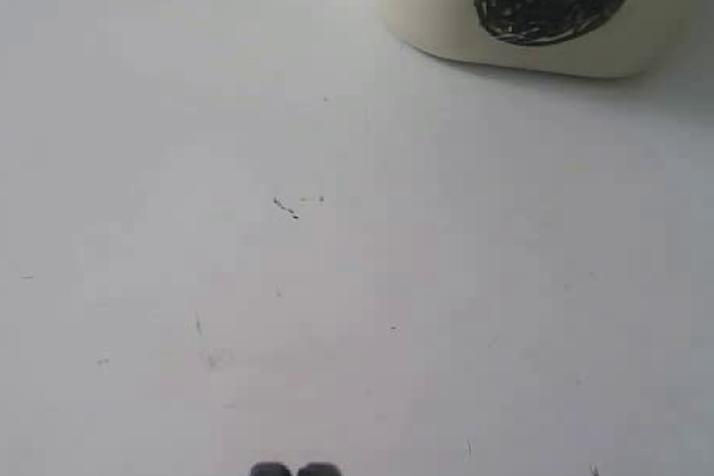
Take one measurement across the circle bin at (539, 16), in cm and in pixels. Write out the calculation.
Real size: about 13.9 cm
Edges: (386, 22), (683, 22)
Apparent size = 683 - 386 = 297 px
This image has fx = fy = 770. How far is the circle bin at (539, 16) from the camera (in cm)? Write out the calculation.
Depth = focal length * real size / apparent size = 770 * 13.9 / 297 = 36.0 cm
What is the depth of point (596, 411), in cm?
27.4
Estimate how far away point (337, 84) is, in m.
0.373
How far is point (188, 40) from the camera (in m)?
0.382
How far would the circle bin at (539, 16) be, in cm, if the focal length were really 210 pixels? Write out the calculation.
Depth = focal length * real size / apparent size = 210 * 13.9 / 297 = 9.8 cm
